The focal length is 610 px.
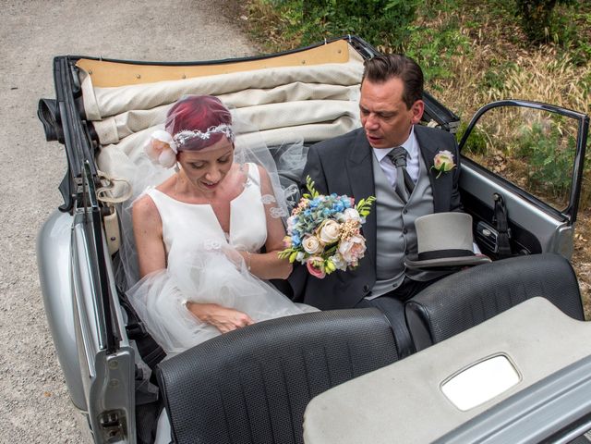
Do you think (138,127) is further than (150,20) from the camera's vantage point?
No

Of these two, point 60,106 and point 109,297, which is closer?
point 109,297

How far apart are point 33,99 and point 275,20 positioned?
123 inches

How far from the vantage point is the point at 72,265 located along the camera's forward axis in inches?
92.4

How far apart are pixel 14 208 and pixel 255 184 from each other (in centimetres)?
252

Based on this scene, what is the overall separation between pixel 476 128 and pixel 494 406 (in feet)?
14.0

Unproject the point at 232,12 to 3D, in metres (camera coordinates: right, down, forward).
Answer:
(-0.84, -2.78, 8.09)

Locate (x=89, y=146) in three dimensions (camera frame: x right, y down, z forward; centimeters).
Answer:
(-94, -34, 277)

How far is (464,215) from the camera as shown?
2693mm

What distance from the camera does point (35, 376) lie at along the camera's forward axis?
10.4ft

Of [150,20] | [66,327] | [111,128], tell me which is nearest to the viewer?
[66,327]

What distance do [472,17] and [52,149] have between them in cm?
507

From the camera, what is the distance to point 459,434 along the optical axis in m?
1.09

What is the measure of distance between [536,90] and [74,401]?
4.72m

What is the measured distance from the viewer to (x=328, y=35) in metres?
6.26

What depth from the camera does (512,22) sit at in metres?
7.16

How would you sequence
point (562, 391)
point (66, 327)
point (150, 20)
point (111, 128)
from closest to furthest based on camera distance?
1. point (562, 391)
2. point (66, 327)
3. point (111, 128)
4. point (150, 20)

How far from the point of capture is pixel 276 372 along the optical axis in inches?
74.7

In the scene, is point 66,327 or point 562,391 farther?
point 66,327

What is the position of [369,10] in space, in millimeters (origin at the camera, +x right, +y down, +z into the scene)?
(748, -2122, 6121)

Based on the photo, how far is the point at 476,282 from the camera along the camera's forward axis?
2158mm

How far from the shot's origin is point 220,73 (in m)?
3.53

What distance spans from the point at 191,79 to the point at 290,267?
1.30 meters
